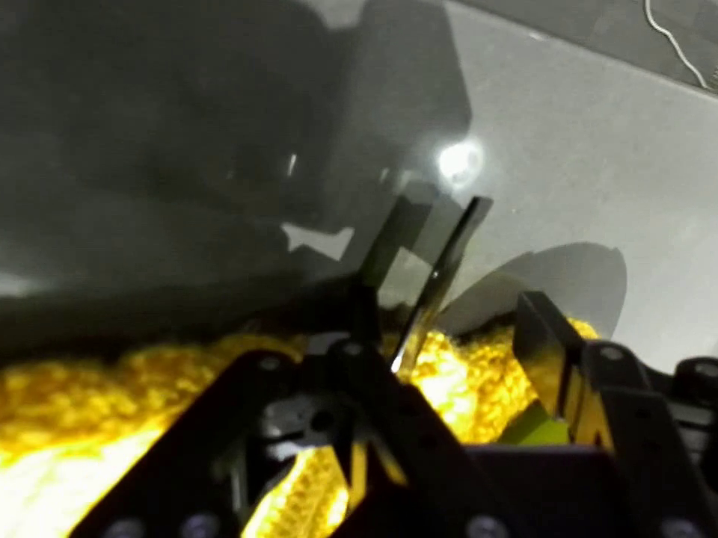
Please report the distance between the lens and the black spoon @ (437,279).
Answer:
Approx. 0.179 m
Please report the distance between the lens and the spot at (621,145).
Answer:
Approx. 0.206 m
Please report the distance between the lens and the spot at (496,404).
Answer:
Approx. 0.196 m
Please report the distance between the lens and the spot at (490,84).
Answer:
Approx. 0.149 m
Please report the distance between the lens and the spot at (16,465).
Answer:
Approx. 0.099 m
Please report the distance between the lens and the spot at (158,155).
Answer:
Approx. 0.106 m
